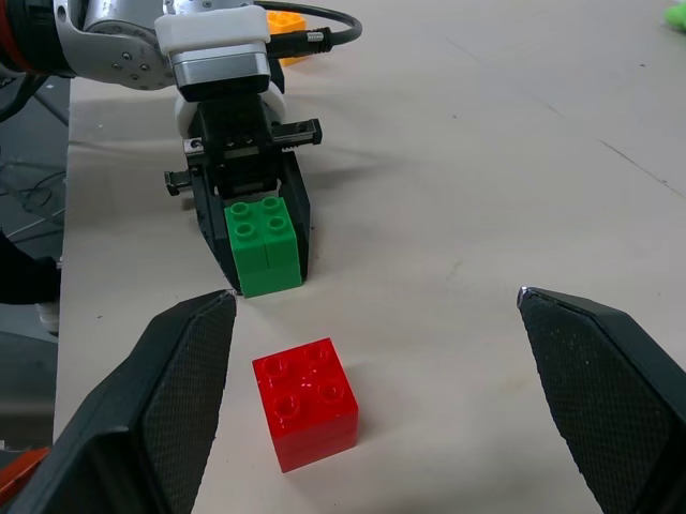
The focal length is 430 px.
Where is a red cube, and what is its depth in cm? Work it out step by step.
Location: (308, 401)
Edge pixels: (266, 417), (352, 390)
Size in the image = sqrt((352 - 266)**2 + (417 - 390)**2) = 90 px
Actual size ~ 3.1 cm
Depth = focal length * actual size / size in the image = 430 * 3.1 / 90 = 14.8 cm
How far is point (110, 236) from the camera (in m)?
0.253
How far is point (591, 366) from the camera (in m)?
0.074
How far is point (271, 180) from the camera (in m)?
0.252
